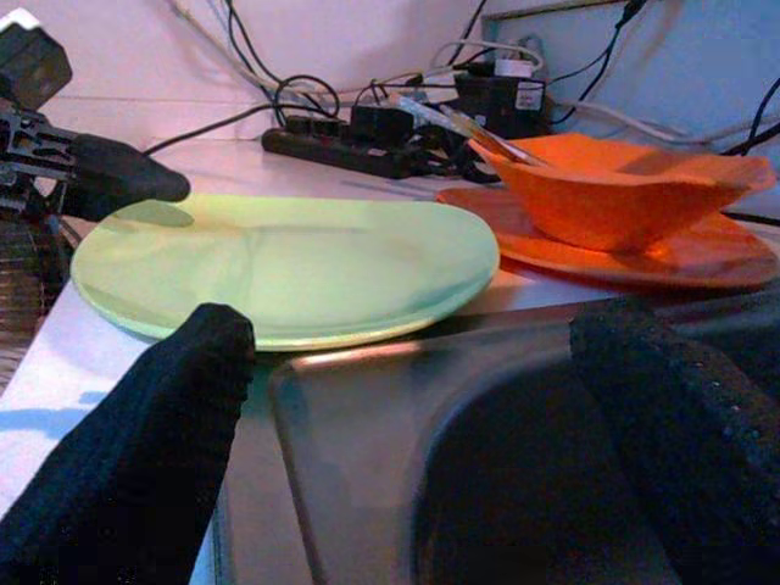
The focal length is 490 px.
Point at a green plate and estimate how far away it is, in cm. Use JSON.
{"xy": [326, 273], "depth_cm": 26.0}
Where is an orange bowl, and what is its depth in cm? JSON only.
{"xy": [611, 195], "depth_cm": 28.9}
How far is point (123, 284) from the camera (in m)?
0.215
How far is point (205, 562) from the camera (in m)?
0.114
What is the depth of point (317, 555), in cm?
11.7
